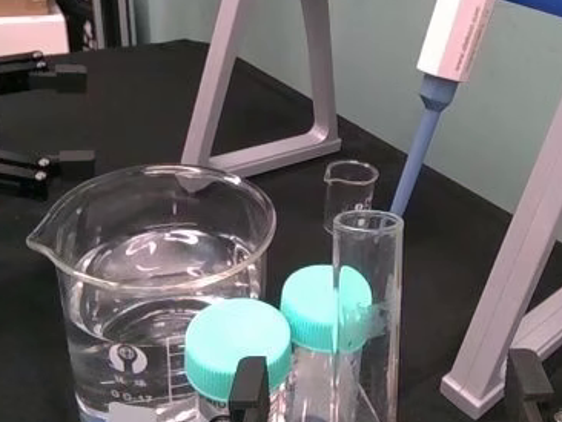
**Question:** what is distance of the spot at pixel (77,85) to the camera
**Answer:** 40.5 cm

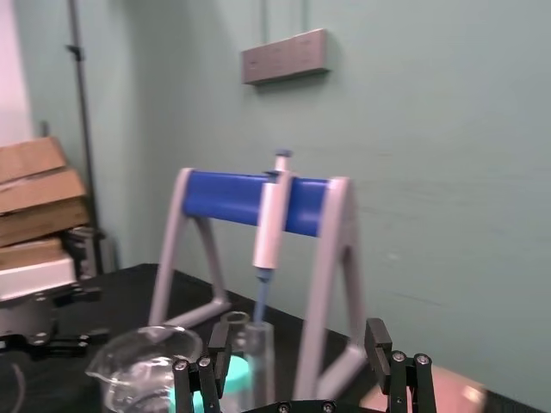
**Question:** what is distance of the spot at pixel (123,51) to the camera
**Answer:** 138.4 cm

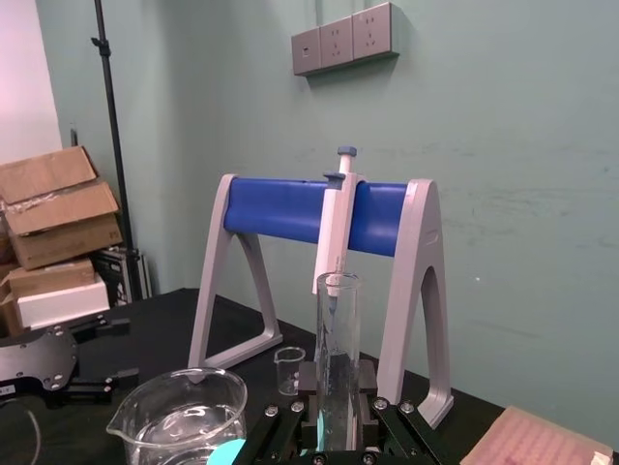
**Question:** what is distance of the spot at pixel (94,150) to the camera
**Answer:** 199.7 cm

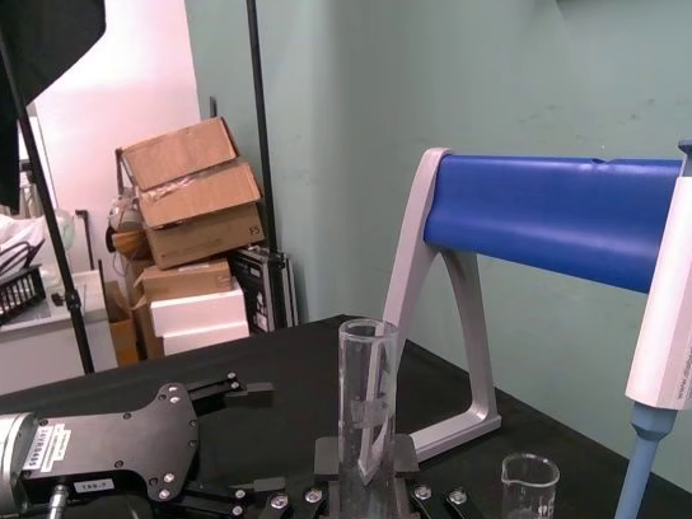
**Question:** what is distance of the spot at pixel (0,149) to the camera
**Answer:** 98.4 cm

